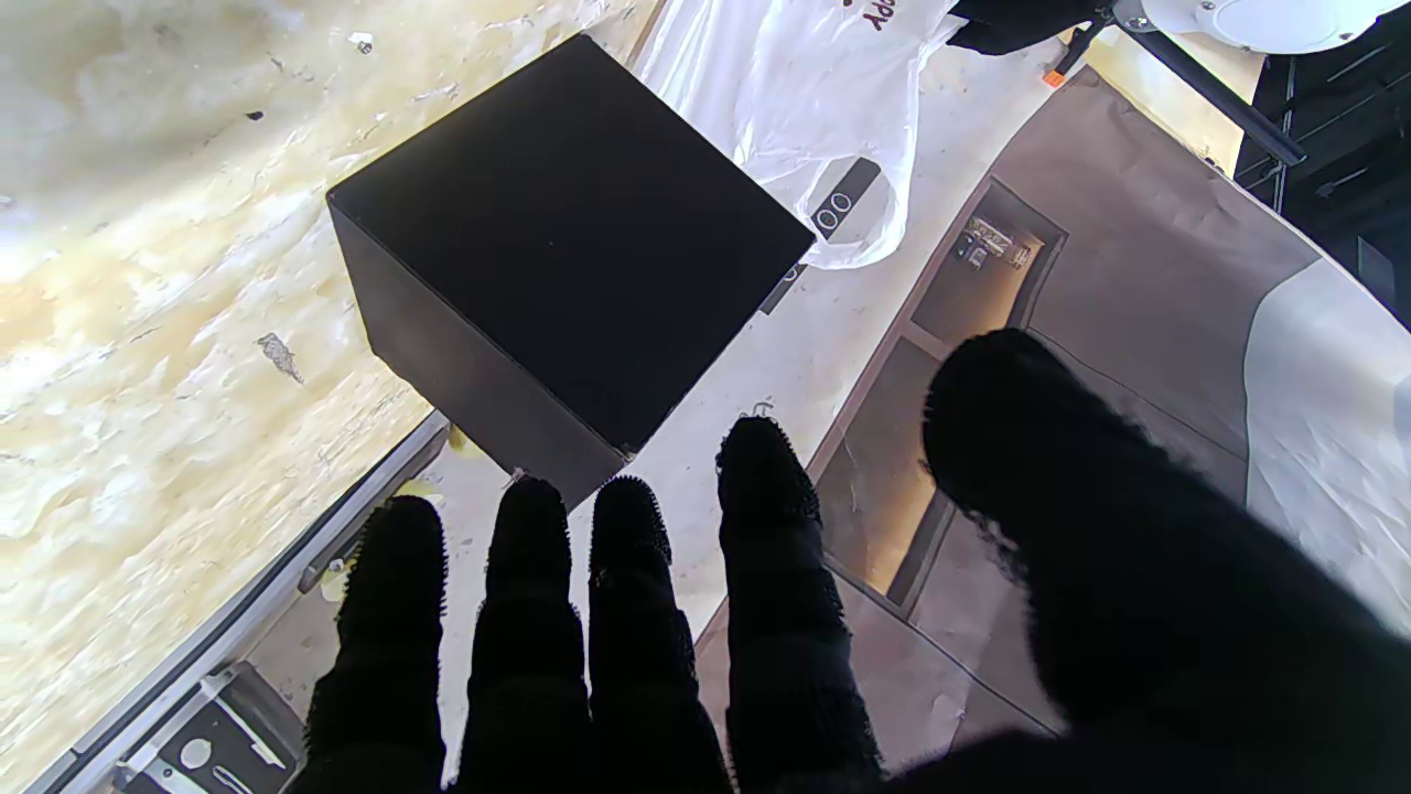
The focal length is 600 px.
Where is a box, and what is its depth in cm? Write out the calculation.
Location: (573, 243)
Edges: (413, 136), (696, 384)
Apparent size = √((696 − 413)² + (384 − 136)²) = 376 px
Actual size ≈ 14.4 cm
Depth = focal length × actual size / apparent size = 600 × 14.4 / 376 = 23.0 cm
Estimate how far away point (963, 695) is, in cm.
55.8
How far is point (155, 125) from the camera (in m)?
0.149
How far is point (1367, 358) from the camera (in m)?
0.990
